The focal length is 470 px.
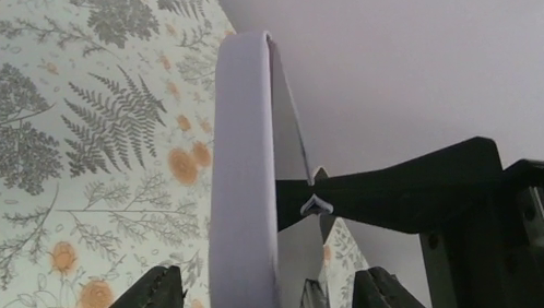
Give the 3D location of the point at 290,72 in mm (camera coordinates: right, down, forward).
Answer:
(29, -136, 783)

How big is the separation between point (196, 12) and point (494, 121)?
465mm

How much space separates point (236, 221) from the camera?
0.088 m

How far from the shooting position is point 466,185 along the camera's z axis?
0.617 feet

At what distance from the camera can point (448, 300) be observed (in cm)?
21.2

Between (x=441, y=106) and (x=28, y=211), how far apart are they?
59.4 cm

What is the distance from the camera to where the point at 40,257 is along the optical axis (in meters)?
0.319

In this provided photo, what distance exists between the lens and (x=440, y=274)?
0.715 ft

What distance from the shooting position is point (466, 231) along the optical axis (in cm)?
21.1

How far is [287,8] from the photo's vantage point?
29.57 inches

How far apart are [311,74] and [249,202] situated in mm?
702

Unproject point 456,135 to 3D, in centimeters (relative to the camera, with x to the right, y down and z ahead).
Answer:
(28.1, -2.9, 72.8)

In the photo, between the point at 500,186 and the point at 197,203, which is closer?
the point at 500,186

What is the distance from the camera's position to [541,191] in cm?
18.9

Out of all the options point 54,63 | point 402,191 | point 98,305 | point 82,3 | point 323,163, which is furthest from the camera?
point 323,163

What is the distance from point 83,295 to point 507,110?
61.9 cm

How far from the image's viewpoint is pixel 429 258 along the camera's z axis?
0.226 metres

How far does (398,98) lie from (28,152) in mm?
554

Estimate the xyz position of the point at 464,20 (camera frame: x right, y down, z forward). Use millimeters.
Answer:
(278, -193, 675)

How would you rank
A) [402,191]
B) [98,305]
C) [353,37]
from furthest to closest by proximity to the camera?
[353,37] > [98,305] > [402,191]

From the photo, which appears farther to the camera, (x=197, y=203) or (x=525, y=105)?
(x=525, y=105)

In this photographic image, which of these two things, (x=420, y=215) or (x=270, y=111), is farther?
(x=420, y=215)

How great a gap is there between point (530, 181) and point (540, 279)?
4.3 centimetres
